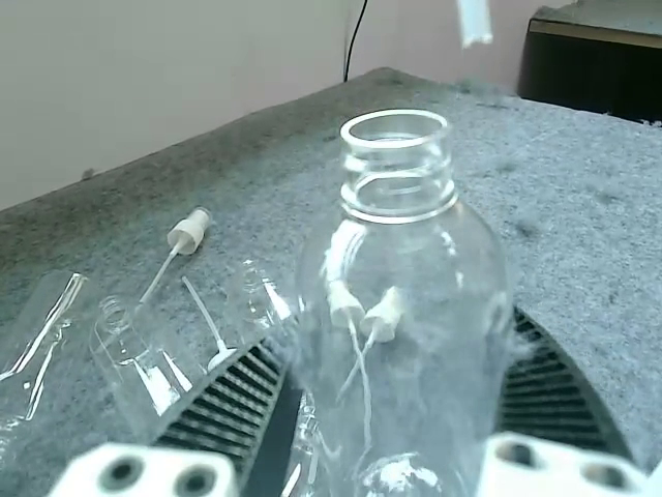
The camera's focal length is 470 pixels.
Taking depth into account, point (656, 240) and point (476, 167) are 165 mm apart.
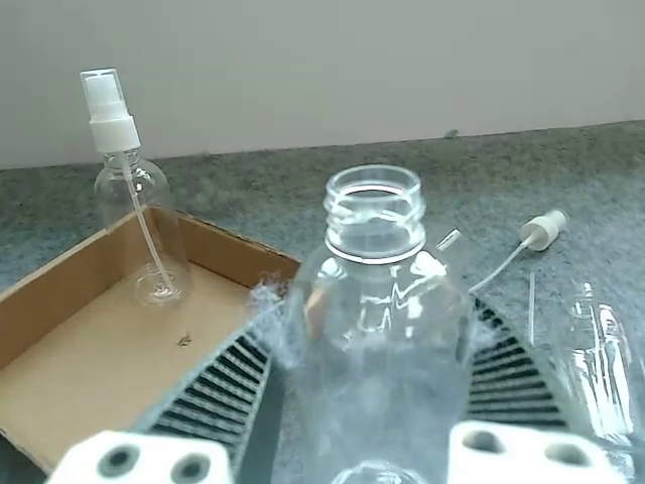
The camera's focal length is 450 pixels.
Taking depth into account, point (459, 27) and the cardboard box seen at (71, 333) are 408 mm apart.
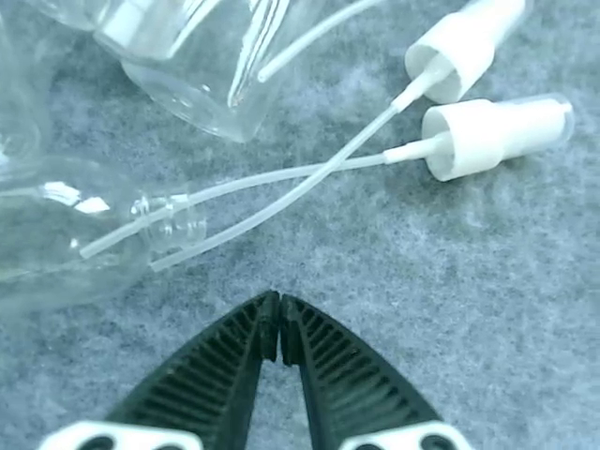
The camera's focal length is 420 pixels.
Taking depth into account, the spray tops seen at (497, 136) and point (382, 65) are 48 mm apart.
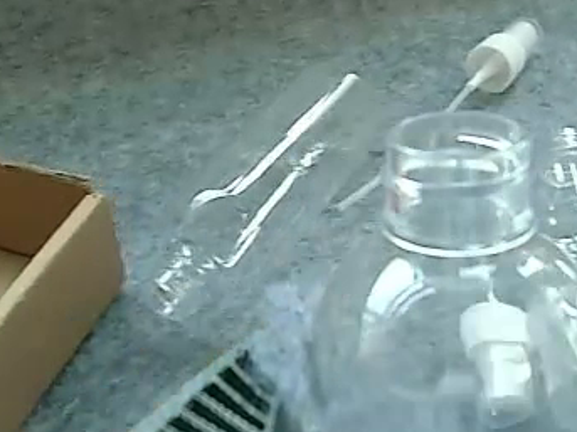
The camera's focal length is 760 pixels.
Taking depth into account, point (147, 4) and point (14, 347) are 242 mm apart.
